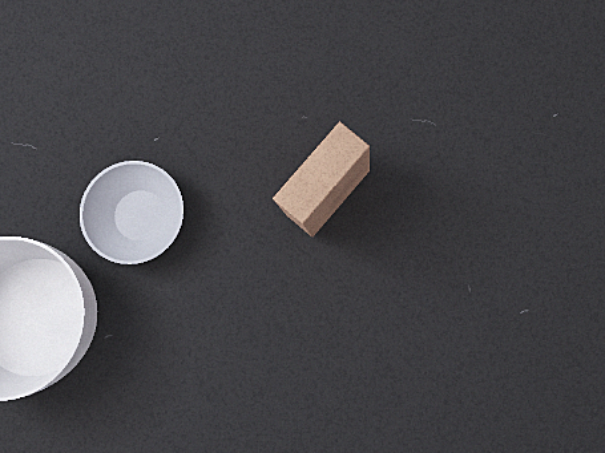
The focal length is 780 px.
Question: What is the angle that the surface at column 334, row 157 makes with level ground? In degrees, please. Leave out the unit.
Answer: 0

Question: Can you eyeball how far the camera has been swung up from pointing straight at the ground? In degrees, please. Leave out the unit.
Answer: 8

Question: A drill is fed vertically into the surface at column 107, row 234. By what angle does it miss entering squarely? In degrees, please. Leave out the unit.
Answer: 47

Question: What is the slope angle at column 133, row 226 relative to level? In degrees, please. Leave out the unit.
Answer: 0

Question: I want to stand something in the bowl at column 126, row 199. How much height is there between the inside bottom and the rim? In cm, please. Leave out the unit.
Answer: 2.6

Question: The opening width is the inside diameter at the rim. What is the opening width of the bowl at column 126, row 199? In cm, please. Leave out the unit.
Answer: 8.9

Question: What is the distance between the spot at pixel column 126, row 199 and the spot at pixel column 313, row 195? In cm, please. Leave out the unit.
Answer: 21.5

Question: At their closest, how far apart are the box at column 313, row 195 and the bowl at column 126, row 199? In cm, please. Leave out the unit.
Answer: 9.1

